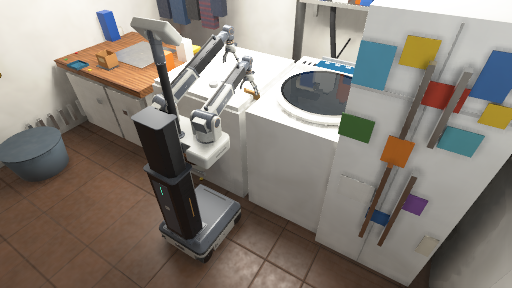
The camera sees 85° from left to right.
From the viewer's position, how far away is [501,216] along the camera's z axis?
142.8 centimetres

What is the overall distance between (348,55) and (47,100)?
367.0cm

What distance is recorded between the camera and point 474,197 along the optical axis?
1451 mm

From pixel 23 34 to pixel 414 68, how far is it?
11.918ft

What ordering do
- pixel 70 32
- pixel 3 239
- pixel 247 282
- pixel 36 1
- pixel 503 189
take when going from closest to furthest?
1. pixel 503 189
2. pixel 247 282
3. pixel 3 239
4. pixel 36 1
5. pixel 70 32

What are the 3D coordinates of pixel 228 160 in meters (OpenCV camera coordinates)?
(-0.250, 0.150, 2.555)

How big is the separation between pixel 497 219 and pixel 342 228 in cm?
94.0

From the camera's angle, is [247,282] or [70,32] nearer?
[247,282]

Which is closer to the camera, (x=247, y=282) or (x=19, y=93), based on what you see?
(x=247, y=282)

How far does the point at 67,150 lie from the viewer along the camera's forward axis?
335.7cm

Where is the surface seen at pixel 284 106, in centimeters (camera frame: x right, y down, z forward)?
(20.7, -27.3, 204.4)

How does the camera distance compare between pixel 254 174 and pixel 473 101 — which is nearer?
pixel 473 101

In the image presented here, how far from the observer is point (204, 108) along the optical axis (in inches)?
65.79

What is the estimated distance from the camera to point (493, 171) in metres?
1.329

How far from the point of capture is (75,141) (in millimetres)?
3485

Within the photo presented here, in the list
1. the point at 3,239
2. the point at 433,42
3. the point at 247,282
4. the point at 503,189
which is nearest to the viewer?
the point at 433,42

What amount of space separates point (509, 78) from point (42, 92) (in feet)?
13.425

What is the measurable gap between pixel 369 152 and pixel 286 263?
1.192 m

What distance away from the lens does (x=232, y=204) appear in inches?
94.95

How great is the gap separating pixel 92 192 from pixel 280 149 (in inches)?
80.41

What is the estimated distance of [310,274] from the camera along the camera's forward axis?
2.202 meters

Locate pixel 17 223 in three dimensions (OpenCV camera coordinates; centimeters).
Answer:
(-219.4, 73.1, 258.4)

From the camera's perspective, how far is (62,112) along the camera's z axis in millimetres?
3442
